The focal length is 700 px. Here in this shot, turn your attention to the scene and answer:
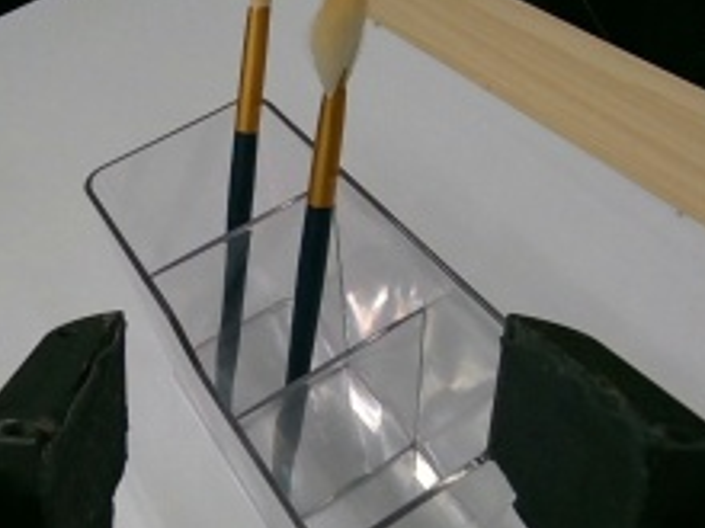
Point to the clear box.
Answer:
[318, 408]

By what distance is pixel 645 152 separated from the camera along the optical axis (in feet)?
1.22

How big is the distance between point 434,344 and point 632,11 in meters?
1.42

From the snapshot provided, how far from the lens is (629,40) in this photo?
1.47m

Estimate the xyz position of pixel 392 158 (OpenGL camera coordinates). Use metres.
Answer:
(0.018, 0.051, -0.348)

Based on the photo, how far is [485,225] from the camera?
0.32m

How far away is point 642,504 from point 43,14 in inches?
19.90

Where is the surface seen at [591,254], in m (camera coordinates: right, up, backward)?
(0.095, 0.003, -0.303)

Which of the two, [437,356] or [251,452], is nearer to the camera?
[251,452]

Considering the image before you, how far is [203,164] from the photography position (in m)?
0.22

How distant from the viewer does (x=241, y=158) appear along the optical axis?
215 millimetres

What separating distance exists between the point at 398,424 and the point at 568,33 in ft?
1.02

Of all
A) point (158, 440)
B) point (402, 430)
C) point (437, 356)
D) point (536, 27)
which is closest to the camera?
point (437, 356)

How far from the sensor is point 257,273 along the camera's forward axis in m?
0.21

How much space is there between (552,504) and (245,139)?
152mm

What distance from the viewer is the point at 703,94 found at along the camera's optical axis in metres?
0.40

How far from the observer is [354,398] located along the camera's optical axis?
0.639 feet

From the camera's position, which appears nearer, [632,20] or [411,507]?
[411,507]
